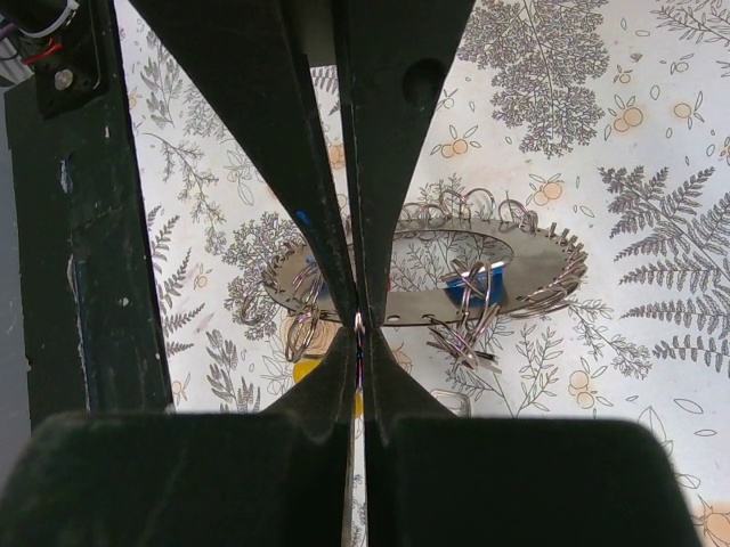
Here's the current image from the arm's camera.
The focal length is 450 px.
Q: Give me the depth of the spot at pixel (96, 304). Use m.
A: Around 0.336 m.
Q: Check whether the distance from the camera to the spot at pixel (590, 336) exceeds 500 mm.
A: No
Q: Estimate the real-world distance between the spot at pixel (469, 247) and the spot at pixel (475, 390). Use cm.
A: 8.1 cm or so.
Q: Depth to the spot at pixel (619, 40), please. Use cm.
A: Close to 26.0 cm.
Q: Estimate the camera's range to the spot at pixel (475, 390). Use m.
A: 0.245 m.
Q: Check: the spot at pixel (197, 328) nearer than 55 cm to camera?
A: Yes
